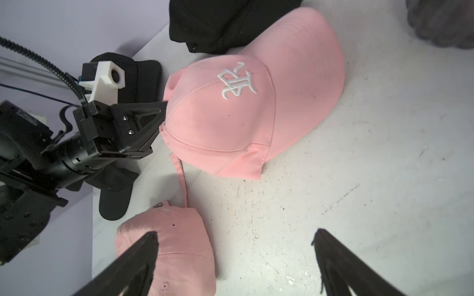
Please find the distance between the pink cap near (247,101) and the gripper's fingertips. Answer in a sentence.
The gap from the gripper tips to the pink cap near (247,101) is around 12.4 cm.
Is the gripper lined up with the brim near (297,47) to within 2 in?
nope
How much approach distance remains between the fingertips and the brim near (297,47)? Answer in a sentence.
Along the gripper's pointing direction, the brim near (297,47) lies ahead of the fingertips by 14.0 cm.
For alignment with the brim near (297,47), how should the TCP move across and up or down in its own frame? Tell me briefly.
The gripper should go 6.6 cm right and 9.6 cm up.
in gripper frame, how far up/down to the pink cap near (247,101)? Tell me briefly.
Go 4.8 cm up.
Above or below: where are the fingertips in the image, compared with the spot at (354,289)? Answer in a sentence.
The fingertips appear above the spot at (354,289) in the image.
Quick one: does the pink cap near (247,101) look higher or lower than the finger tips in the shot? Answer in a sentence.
The pink cap near (247,101) is higher in the shot.
